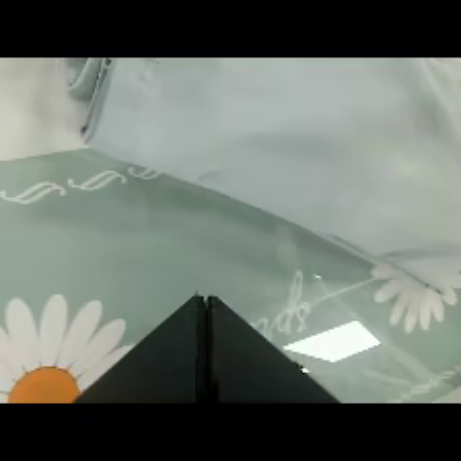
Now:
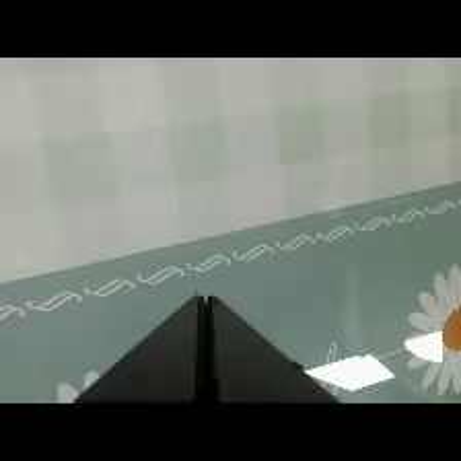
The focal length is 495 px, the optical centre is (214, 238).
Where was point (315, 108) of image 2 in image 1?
out of view
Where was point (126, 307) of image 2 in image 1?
[57, 218]
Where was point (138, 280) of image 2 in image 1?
[71, 185]
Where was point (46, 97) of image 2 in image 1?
out of view
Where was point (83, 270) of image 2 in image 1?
[0, 168]
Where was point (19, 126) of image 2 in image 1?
out of view
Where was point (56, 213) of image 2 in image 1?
out of view
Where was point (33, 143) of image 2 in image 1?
out of view
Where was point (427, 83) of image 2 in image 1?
out of view
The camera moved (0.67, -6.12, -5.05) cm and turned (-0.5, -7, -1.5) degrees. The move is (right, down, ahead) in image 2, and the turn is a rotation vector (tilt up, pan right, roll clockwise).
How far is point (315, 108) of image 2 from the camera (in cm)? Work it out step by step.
Same point in image 1: out of view, so can't triangulate
Estimated depth ≈ 35.7 cm
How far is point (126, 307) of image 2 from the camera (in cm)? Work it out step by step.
Same point in image 1: (57, 218)
Lens distortion: small
Corrected for the turn = (57, 218) rotated by (0.5, 7, 1.5) degrees = (122, 211)
Parallax in y = 211 − 307 = -96 px
Pixels from centre = 211 − 238 = -27 px
Depth = (focal length × move down − pixels from centre × move ahead) / parallax = (495 × (-6.12) − (-27) × (-5.05)) / (-96) = (-3029.4 − 136.35) / (-96) = -3165.75 / (-96) = 33.0 cm
